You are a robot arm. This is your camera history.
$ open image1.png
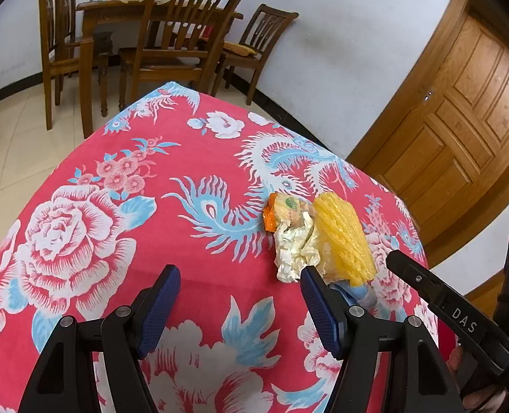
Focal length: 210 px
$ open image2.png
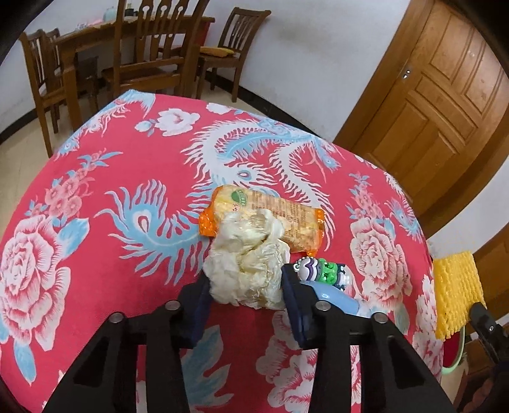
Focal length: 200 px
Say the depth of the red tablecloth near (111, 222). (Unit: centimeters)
12.7
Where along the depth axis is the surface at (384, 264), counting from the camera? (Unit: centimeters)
18.3
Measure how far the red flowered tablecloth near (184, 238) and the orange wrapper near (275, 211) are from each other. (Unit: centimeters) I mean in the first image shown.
8.3
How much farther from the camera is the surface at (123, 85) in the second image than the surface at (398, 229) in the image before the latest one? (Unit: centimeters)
25.0
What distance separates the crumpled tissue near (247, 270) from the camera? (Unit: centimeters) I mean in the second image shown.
9.9
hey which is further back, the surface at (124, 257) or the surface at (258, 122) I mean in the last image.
surface at (258, 122)
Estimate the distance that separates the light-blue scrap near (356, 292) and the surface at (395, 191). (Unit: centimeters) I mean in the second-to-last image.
154.3
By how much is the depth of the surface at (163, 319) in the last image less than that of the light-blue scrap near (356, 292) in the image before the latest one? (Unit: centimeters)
10.5
